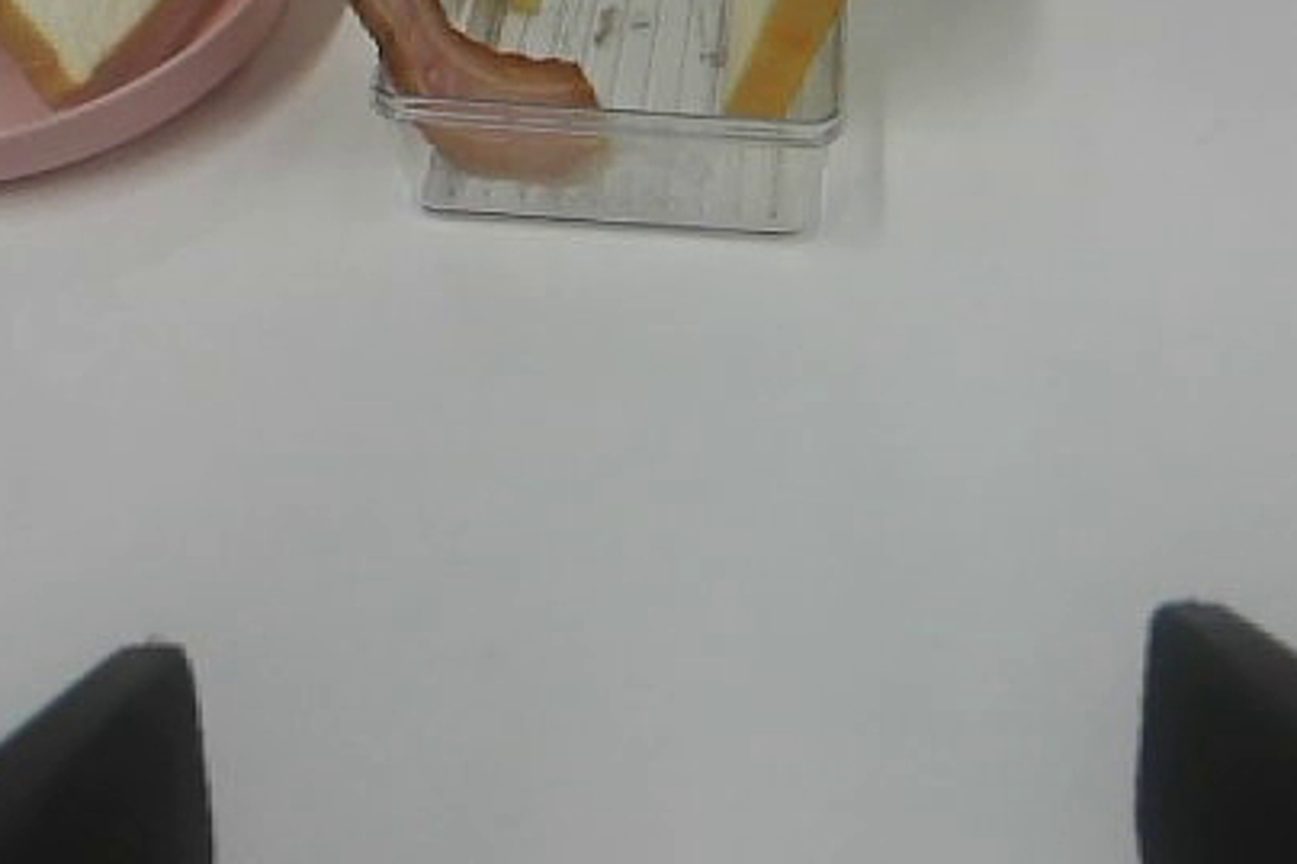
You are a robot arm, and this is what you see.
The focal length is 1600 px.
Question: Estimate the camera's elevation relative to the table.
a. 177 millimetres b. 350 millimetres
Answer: b

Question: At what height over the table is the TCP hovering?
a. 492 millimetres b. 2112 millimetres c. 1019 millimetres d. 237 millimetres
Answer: d

